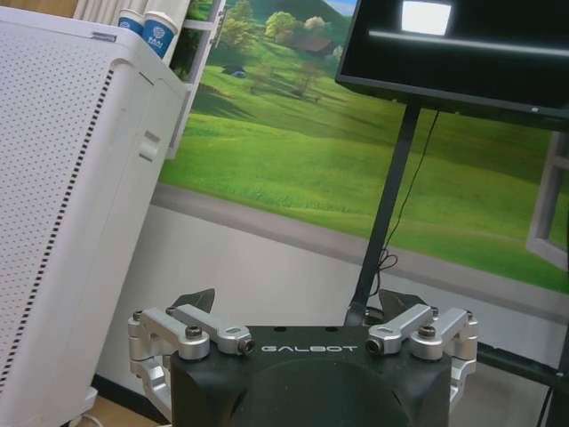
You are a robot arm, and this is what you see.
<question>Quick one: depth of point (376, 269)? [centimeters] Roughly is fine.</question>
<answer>The depth of point (376, 269) is 95 cm.</answer>
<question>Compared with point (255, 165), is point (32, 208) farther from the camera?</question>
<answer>No</answer>
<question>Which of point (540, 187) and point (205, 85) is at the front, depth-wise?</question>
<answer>Of point (540, 187) and point (205, 85), nearest the camera position is point (540, 187).</answer>
